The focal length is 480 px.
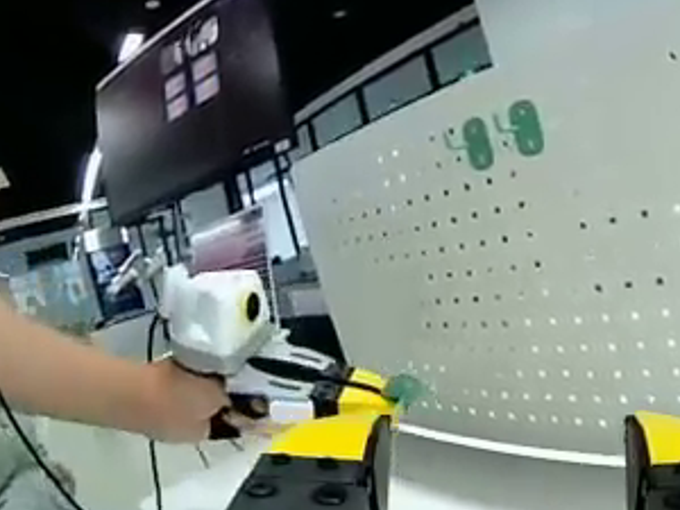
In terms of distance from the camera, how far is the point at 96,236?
518.3 centimetres

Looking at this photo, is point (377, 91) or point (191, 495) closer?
point (191, 495)

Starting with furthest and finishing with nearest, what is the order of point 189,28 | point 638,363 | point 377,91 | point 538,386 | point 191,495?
point 377,91 > point 189,28 > point 191,495 > point 538,386 > point 638,363

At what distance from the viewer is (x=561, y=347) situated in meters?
0.375

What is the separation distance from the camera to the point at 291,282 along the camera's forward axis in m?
3.529

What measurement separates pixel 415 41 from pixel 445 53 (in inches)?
12.71

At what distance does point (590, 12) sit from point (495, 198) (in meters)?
2.750

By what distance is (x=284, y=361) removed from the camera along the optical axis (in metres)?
0.380

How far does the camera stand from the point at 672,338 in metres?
0.290

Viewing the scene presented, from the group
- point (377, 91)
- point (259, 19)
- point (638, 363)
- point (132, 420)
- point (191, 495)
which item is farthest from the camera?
point (377, 91)

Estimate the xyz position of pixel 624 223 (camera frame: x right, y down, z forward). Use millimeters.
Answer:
(201, -20, 298)

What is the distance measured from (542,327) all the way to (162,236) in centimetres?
413.5

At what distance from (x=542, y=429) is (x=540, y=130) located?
0.943 ft

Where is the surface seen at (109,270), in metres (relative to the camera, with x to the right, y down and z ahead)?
(-2.671, 0.252, 5.042)

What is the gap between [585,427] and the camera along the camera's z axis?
1.236 feet

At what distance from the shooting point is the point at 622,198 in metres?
0.295

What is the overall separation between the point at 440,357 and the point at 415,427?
0.141m

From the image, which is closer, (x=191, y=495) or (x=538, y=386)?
(x=538, y=386)

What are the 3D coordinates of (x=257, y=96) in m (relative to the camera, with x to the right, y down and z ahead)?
(-0.152, -0.259, 0.783)

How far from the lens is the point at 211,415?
0.364m

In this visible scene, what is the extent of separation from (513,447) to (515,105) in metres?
0.348

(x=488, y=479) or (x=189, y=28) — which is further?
(x=189, y=28)

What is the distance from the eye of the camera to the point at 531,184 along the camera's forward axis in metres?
0.354
